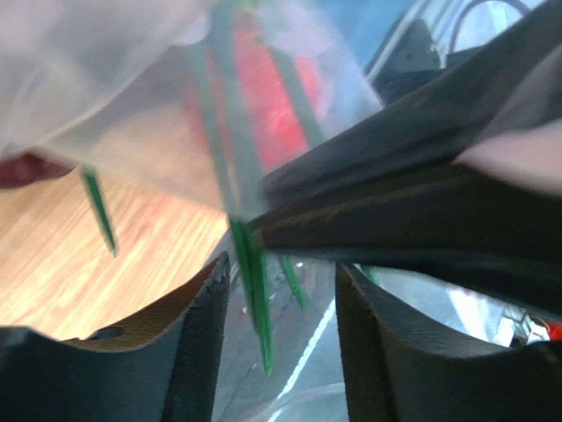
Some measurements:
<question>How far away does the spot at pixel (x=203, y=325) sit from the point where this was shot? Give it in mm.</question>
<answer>96 mm</answer>
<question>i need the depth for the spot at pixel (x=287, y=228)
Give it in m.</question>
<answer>0.063 m</answer>
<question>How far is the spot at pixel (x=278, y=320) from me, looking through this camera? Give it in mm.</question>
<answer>359 mm</answer>
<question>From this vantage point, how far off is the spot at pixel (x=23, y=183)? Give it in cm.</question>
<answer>21.6 cm</answer>
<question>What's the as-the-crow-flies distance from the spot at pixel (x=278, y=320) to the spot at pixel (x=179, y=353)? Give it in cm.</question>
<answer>29.5 cm</answer>
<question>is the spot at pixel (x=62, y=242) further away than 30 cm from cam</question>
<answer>no</answer>
